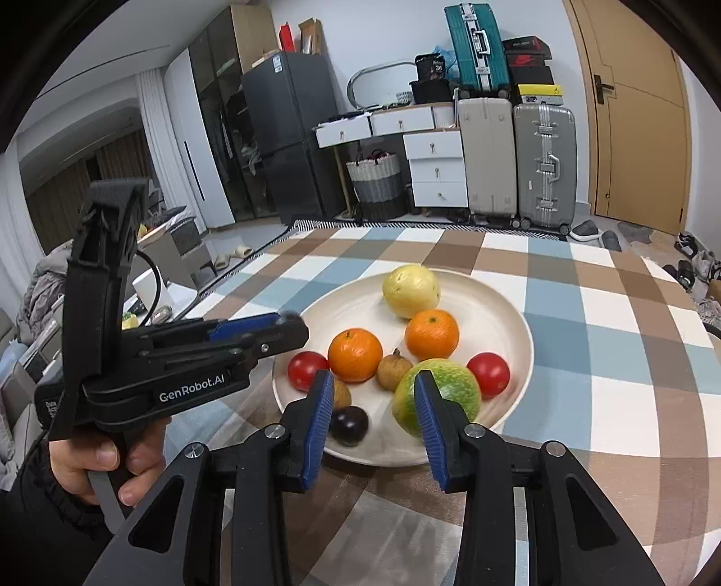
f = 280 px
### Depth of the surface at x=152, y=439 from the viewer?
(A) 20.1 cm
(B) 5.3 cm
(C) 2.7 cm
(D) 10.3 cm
D

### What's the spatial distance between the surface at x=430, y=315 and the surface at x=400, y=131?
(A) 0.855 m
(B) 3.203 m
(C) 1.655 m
C

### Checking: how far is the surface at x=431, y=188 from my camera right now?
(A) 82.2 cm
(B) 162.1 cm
B

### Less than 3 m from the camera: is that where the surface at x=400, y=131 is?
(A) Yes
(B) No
A

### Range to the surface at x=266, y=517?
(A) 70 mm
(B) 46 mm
B

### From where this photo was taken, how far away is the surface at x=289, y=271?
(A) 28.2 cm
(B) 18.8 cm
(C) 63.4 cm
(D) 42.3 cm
D

